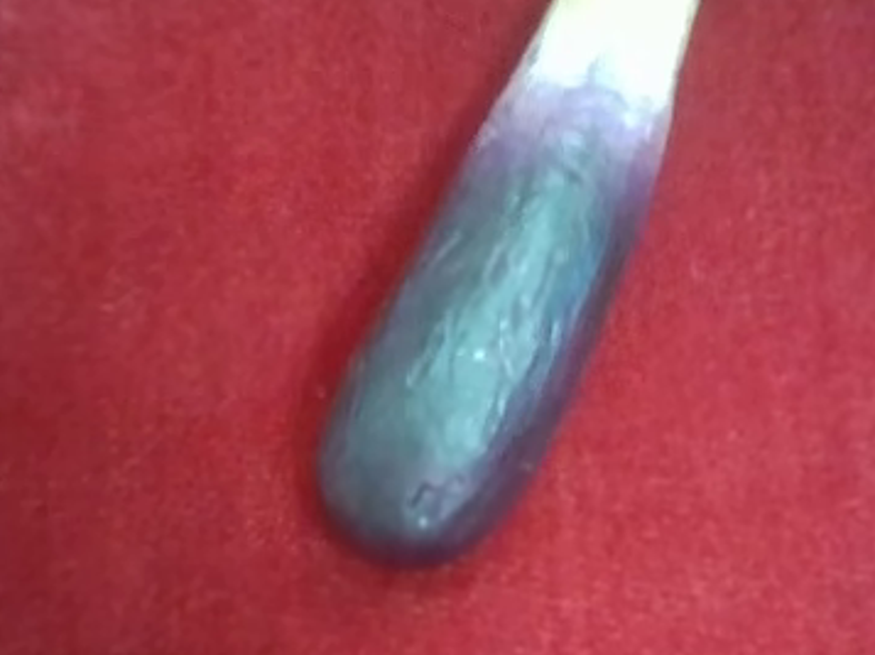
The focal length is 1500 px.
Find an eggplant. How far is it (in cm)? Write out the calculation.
Pixel: (508, 290)
Endpoints: (447, 191), (618, 277)
Size in pixels = √((618 − 447)² + (277 − 191)²) = 191 px
True size ≈ 3.9 cm
Depth = focal length × true size / size in pixels = 1500 × 3.9 / 191 = 30.6 cm
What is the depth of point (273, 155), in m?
0.343
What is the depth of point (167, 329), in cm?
34.0
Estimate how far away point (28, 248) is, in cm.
34.8
